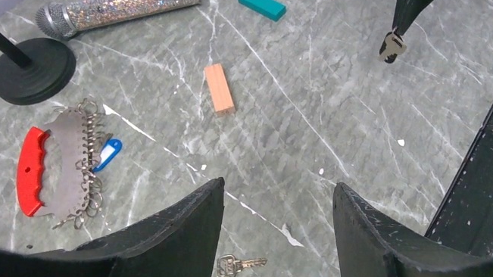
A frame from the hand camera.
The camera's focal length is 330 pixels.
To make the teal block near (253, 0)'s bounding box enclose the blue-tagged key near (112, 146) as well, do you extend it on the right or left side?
left
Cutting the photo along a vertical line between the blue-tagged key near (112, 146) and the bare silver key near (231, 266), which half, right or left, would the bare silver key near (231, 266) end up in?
right
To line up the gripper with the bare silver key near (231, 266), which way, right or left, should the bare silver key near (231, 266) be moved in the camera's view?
right
